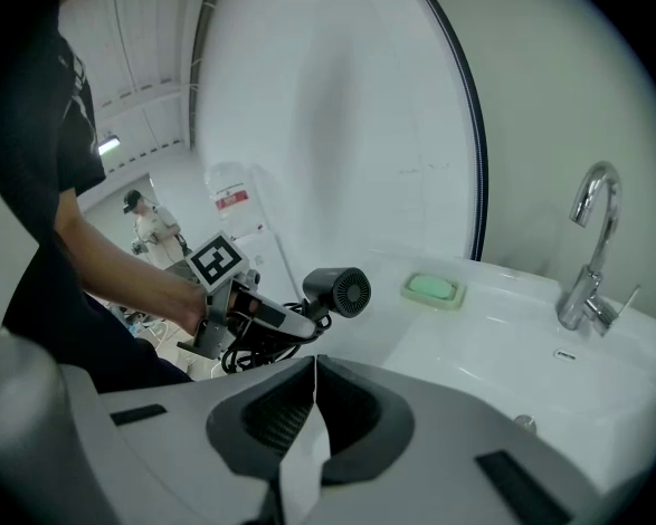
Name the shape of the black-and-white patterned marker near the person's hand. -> Square
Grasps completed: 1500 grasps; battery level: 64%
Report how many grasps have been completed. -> 1500 grasps
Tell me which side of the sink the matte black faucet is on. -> The faucet is shiny chrome rather than matte black, and it's on the right side of the sink.
Which is further into the scene, pixel (336, 237) or pixel (290, 285)? -> pixel (290, 285)
If you measured straight from pixel (324, 237) to the dryer seen at (338, 290) with a ruler, what would you get? -> 48.9 cm
whats closer to the camera pixel (184, 135) or pixel (408, 230) -> pixel (408, 230)
I'd like the distance from the camera to the dryer seen at (338, 290). -> 22.3 cm
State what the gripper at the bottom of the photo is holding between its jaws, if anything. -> Nothing that can be seen
